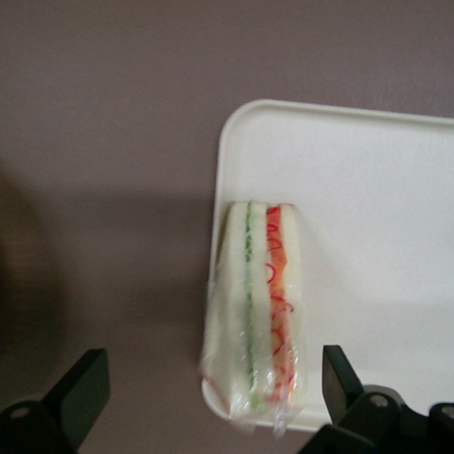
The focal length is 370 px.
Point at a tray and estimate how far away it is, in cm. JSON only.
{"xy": [412, 246], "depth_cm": 29.8}
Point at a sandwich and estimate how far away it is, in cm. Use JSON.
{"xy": [256, 312], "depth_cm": 23.6}
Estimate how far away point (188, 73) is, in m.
0.281
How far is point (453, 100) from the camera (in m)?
0.276
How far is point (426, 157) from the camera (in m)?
0.284
